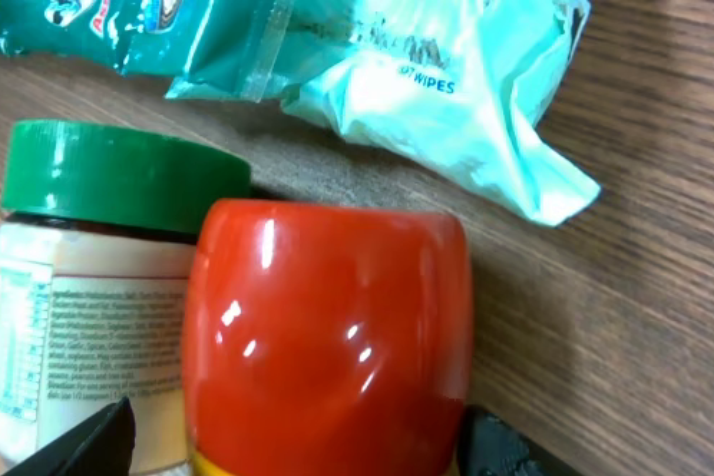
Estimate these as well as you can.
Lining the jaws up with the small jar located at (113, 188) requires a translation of 0.040 meters left and 0.043 meters up.
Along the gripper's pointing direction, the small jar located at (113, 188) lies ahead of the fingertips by 0.026 meters.
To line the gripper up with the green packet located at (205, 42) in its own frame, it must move 0.072 meters up.
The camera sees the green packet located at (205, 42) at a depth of 0.111 meters.
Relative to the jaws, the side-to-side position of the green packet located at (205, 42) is 0.021 meters left.
